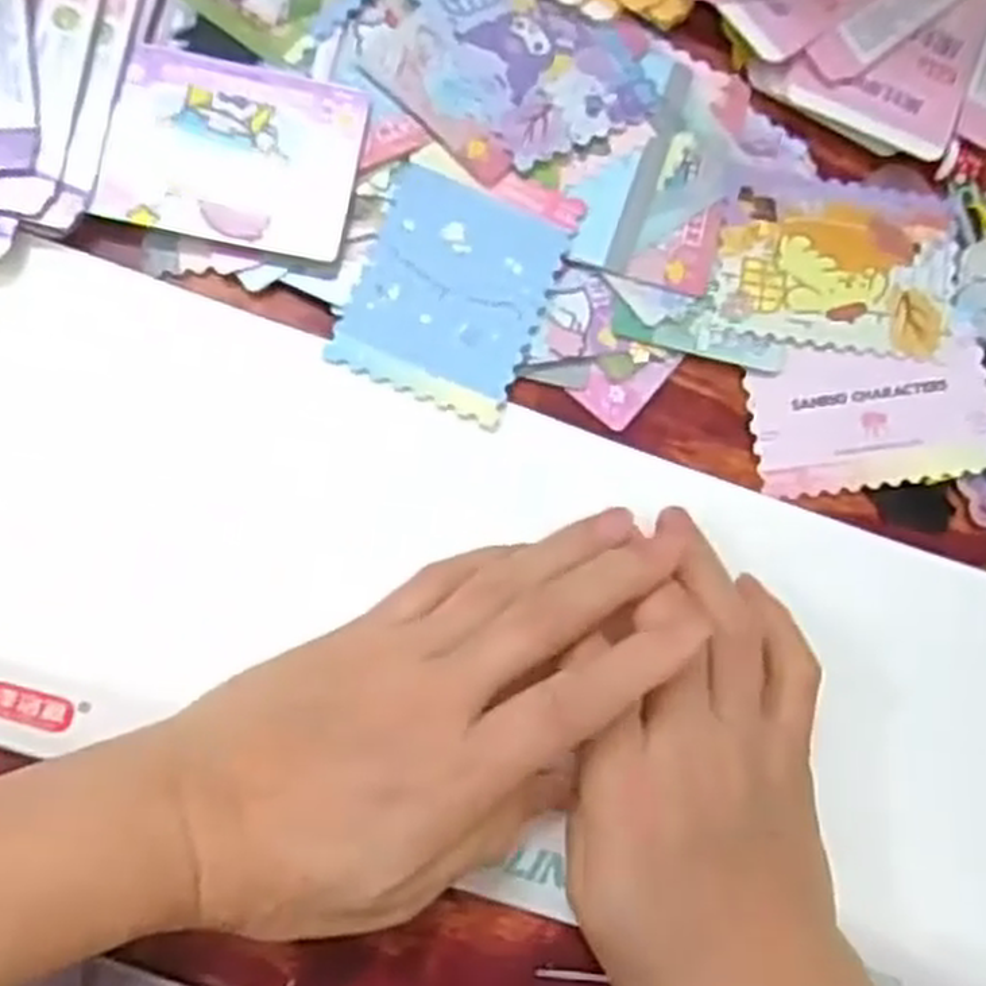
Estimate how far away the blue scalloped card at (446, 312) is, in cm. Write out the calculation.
Opposite edges: (489, 194), (407, 393)
True span ≈ 7.4 cm
Span in pixels = sqrt((489 - 407)^2 + (393 - 194)^2) = 215 px
Focal length ≈ 1070 px
Distance from the camera = focal length * true span / span in pixels = 1070 * 7.4 / 215 = 36.8 cm
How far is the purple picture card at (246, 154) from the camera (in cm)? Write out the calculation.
Opposite edges: (109, 126), (356, 181)
True span ≈ 8.5 cm
Span in pixels = sqrt((356 - 109)^2 + (181 - 126)^2) = 253 px
Distance from the camera = focal length * true span / span in pixels = 1070 * 8.5 / 253 = 35.9 cm
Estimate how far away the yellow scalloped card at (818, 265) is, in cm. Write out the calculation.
Opposite edges: (717, 252), (953, 279)
True span ≈ 8.6 cm
Span in pixels = sqrt((953 - 717)^2 + (279 - 252)^2) = 238 px
Distance from the camera = focal length * true span / span in pixels = 1070 * 8.6 / 238 = 38.7 cm
